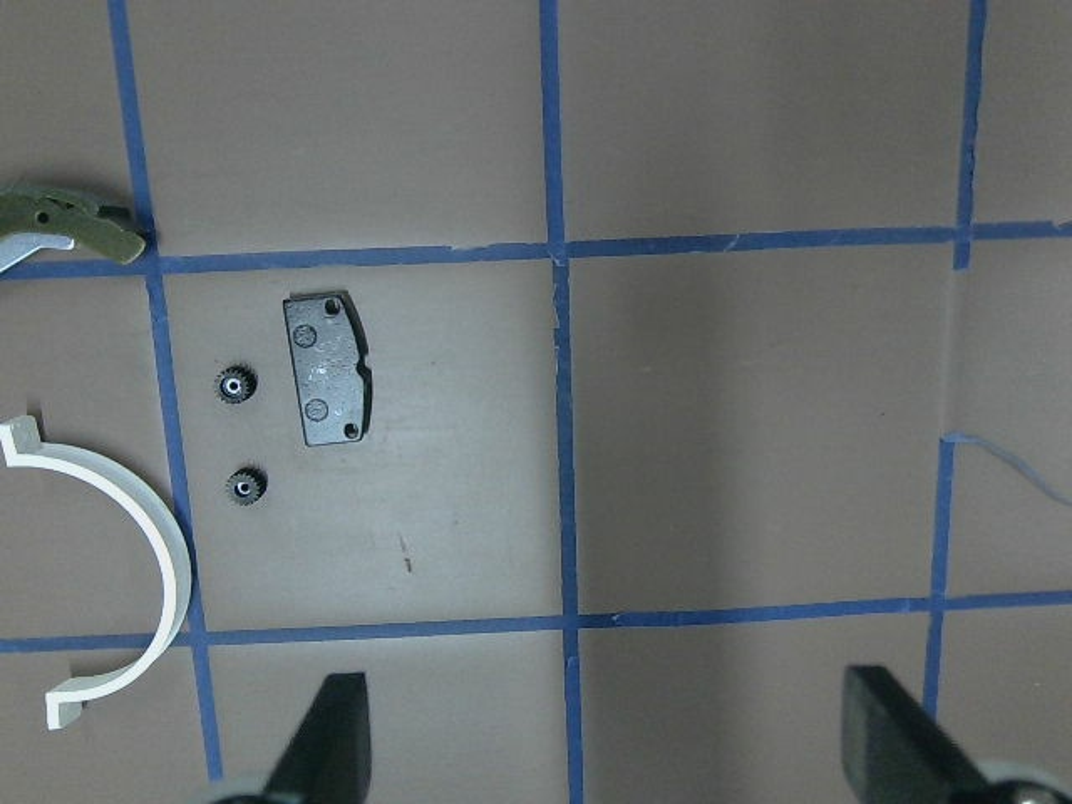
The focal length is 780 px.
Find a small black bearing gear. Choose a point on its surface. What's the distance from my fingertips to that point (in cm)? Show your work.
Where the fingertips would meet: pixel (600, 683), depth ≈ 16.0 cm
Small black bearing gear: pixel (237, 384), depth ≈ 46.7 cm
Ahead = object depth - fingertip depth = 46.7 - 16.0 = 30.7 cm
Right of the fingertips ≈ -19.5 cm
Down from the fingertips ≈ -7.0 cm
Straight-line distance = √(ahead² + right² + down²) = √(30.7² + (-19.5)² + (-7.0)²) = 37.0 cm
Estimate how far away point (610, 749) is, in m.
0.526
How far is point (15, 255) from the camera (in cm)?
44.3
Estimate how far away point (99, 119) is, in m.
0.441
